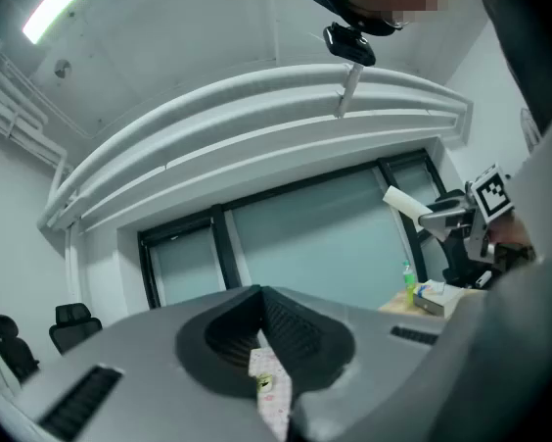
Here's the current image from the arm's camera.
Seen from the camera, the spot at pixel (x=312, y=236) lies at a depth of 123.5 cm.
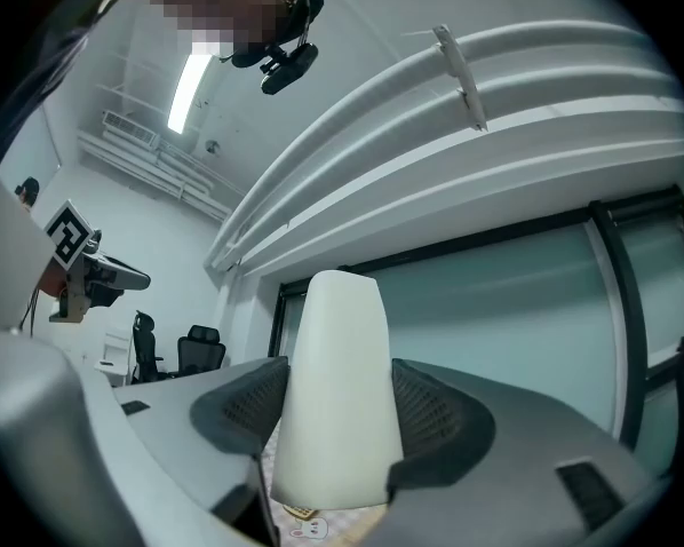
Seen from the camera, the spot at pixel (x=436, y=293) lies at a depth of 88.8 cm.
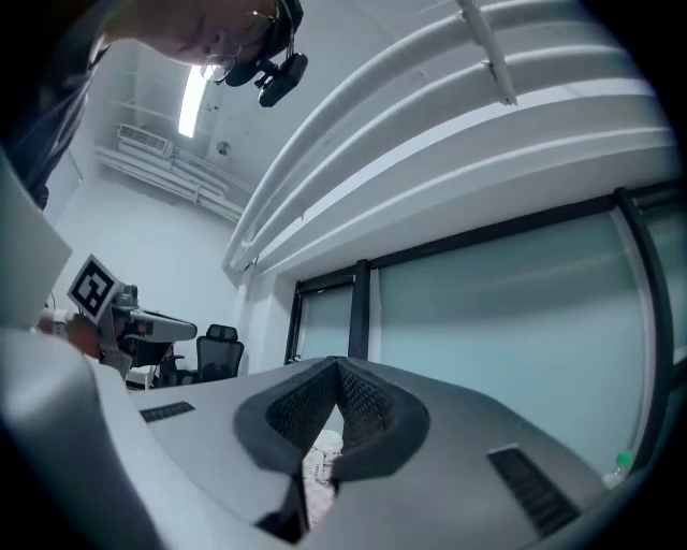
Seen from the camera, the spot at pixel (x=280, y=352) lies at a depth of 147.3 cm.
